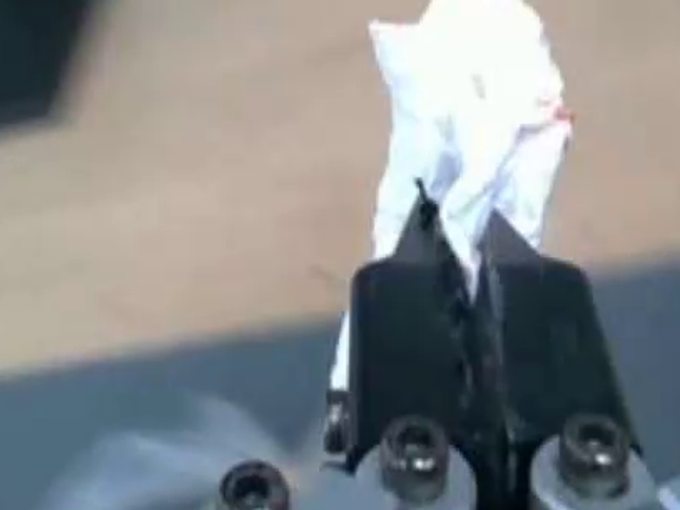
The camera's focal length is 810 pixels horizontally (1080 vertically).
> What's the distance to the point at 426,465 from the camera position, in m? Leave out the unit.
0.09
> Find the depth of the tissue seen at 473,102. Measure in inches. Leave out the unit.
6
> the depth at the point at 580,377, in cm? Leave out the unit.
11
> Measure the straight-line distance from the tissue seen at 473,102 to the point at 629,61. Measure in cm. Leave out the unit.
24
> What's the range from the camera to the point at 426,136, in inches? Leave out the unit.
6
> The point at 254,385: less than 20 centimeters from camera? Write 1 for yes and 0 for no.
0
